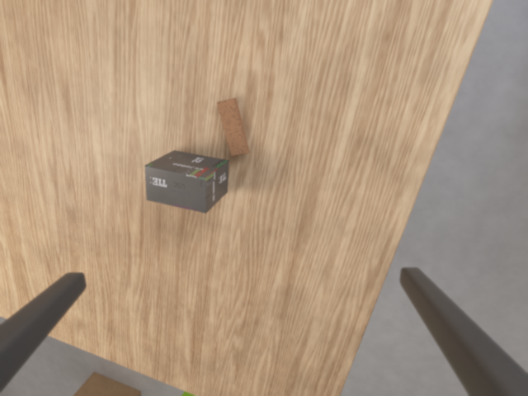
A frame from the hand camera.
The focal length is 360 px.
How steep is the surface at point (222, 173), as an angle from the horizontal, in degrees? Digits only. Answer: 90
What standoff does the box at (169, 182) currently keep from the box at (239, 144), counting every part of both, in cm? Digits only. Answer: 1.0
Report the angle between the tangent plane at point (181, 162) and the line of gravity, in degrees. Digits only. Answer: 0
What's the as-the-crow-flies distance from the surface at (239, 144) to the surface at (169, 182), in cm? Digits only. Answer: 9.5
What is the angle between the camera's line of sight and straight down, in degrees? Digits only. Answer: 28
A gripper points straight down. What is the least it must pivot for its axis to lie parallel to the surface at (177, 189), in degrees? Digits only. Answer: 90
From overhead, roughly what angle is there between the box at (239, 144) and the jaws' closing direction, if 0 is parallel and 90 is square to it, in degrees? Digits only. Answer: 78
